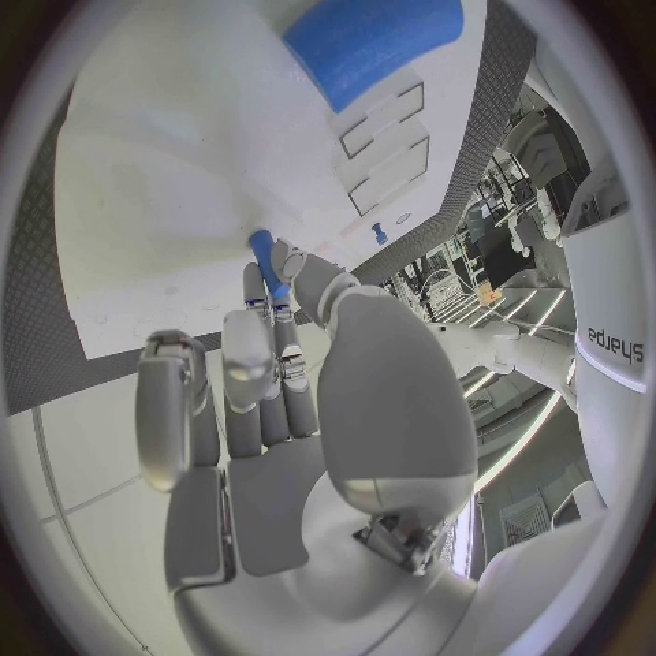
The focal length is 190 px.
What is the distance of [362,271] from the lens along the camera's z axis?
0.422 meters

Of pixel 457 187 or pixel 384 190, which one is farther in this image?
pixel 457 187

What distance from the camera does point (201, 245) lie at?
0.117m

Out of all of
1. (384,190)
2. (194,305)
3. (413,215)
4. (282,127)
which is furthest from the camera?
(413,215)

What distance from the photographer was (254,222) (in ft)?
0.419

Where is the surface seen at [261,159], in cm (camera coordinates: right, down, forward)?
(-3.5, -7.8, 8.7)

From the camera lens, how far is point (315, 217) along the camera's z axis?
157 mm

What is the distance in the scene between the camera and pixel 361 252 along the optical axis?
0.279m

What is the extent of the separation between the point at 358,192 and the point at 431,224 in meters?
0.319

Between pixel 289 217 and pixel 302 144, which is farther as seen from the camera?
pixel 289 217

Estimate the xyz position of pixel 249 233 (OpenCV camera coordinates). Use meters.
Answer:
(-0.059, -0.061, 0.136)

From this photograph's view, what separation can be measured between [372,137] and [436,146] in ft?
0.317

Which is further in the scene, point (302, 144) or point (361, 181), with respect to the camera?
point (361, 181)

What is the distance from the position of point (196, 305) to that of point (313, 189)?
0.159m

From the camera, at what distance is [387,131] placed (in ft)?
0.285

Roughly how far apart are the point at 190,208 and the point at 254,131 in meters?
0.053

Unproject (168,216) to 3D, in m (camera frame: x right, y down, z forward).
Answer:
(-0.092, -0.053, 0.081)

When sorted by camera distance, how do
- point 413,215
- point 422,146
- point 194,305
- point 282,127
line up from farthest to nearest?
point 413,215
point 194,305
point 422,146
point 282,127

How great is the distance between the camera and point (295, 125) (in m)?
0.076

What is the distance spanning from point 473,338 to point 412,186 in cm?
36.0

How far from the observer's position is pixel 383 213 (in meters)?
0.193

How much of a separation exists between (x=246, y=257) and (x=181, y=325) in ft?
0.408

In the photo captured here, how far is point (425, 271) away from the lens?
2.332ft
